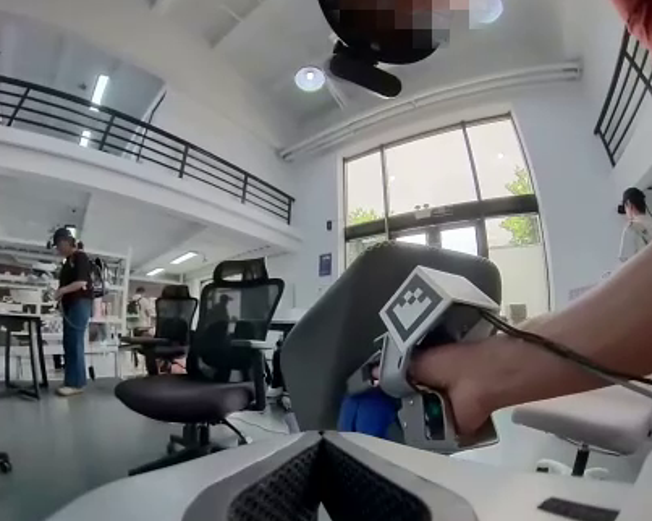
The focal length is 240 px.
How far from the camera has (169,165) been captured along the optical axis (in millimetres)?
3409

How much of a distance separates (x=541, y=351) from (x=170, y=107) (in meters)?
5.302

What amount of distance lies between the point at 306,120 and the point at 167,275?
610.1 centimetres

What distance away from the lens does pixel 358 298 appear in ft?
1.060

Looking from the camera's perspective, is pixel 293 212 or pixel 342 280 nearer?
pixel 342 280

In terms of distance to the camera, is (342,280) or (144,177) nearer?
(342,280)

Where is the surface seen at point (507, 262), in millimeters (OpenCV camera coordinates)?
(2872, -65, 3457)

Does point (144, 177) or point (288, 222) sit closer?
point (144, 177)

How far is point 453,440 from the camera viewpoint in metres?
0.158

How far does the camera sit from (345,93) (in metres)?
4.866

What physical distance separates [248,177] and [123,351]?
367.6 cm

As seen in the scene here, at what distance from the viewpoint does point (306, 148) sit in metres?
5.394

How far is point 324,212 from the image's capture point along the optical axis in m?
5.186

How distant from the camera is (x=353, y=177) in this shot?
533.4cm

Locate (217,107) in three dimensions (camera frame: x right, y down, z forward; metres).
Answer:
(-2.039, -3.056, 4.328)

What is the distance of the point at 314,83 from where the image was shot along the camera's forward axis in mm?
4013

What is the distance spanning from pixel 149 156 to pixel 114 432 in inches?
151.53
